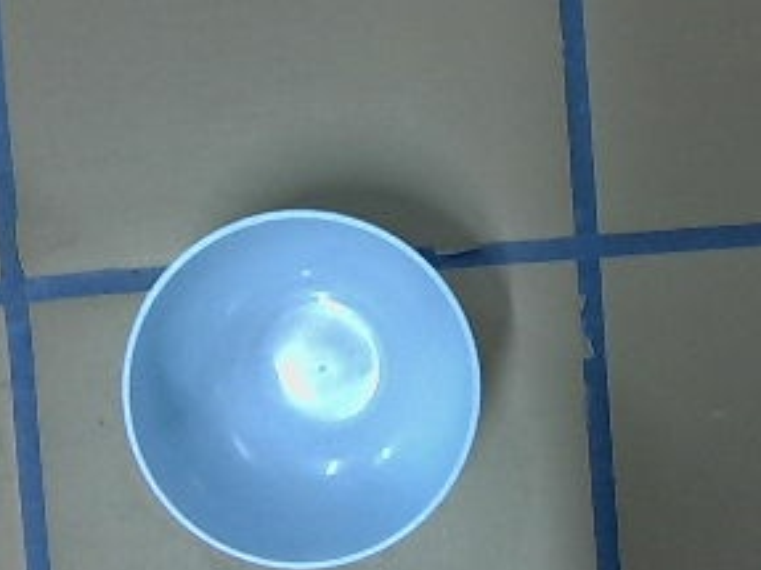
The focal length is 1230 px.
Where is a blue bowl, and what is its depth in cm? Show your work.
Pixel: (303, 383)
Edges: (300, 210), (300, 568)
Apparent span = 568 − 210 = 358 px
Physical span ≈ 13.9 cm
Distance from the camera = focal length × physical span / apparent span = 1230 × 13.9 / 358 = 47.8 cm
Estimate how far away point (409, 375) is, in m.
0.51
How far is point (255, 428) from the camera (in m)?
0.52
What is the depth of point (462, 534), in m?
0.53
